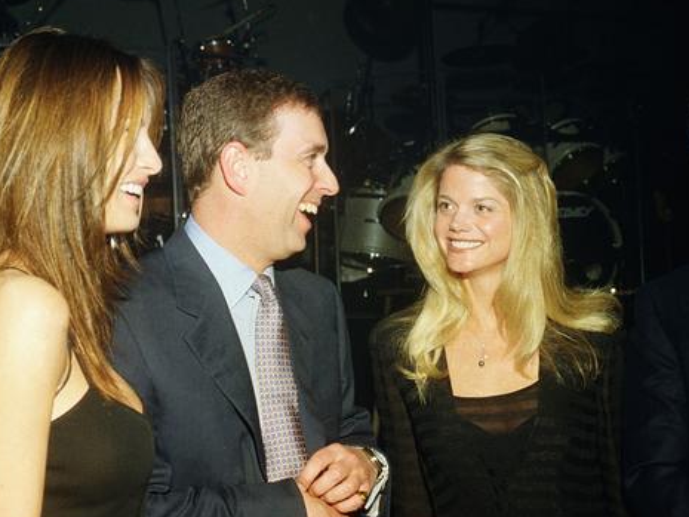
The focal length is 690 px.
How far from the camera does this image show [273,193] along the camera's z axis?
7.57 ft

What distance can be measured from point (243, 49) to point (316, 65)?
0.81 meters

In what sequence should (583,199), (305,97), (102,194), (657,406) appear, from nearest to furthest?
(102,194), (657,406), (305,97), (583,199)

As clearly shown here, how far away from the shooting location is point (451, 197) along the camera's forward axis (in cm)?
257

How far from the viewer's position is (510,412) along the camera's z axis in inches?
89.0

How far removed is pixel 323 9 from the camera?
25.2 ft

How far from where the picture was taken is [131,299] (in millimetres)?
1952

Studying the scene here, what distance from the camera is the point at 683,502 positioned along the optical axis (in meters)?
1.85

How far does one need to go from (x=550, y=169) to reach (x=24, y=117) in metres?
6.48

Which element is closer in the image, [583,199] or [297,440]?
[297,440]

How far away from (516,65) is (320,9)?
91.9 inches

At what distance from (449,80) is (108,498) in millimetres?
7625

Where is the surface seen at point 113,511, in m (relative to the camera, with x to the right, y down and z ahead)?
(-0.48, 0.53, 1.48)

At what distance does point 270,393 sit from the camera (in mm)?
2051

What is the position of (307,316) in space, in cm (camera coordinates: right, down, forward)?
(-13, 20, 237)

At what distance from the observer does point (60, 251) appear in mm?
1459

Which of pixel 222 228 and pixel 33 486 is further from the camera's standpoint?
pixel 222 228

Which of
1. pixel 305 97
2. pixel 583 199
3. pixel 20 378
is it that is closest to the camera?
pixel 20 378

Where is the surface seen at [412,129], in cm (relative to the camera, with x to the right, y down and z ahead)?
(86, -162, 857)

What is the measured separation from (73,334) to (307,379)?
0.89m

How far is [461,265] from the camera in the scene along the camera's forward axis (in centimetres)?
250

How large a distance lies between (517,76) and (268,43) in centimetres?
294

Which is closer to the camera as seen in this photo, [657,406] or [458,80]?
[657,406]
